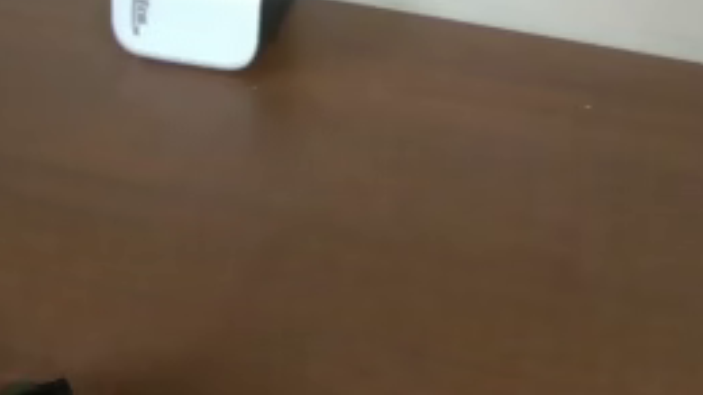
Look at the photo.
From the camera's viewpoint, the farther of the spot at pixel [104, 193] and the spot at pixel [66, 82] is the spot at pixel [66, 82].
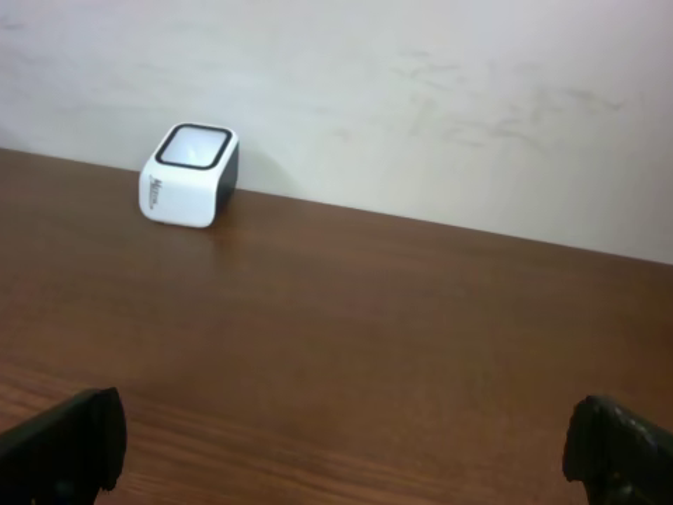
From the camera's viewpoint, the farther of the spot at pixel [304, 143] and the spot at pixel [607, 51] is the spot at pixel [304, 143].
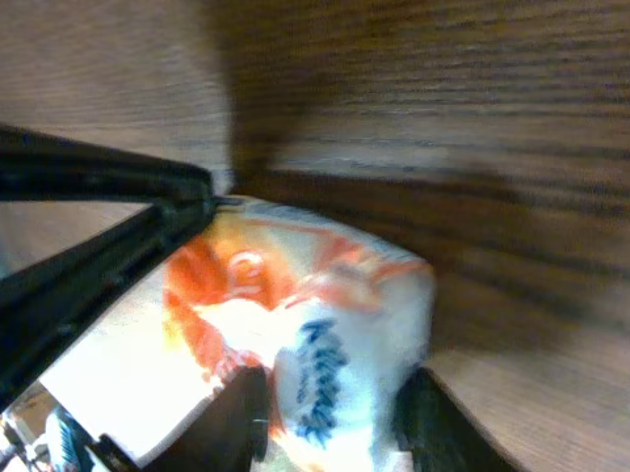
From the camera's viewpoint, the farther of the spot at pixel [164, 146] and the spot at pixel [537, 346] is the spot at pixel [164, 146].
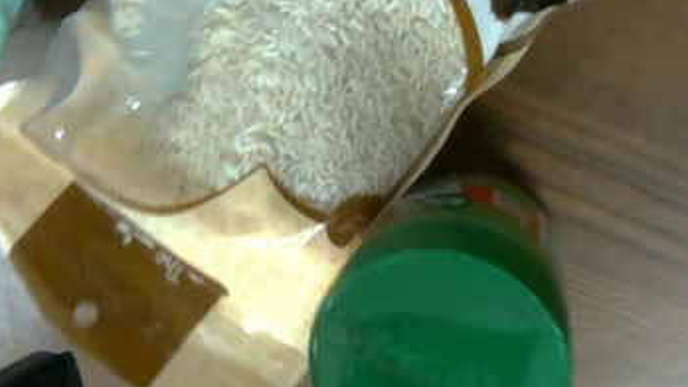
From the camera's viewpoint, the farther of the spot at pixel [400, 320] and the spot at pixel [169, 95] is the spot at pixel [169, 95].
